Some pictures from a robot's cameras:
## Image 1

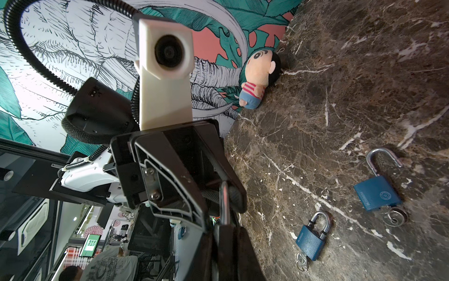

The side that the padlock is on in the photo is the right.
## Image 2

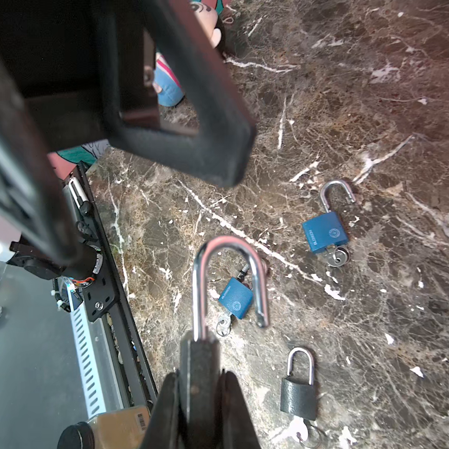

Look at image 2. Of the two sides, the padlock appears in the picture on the right.
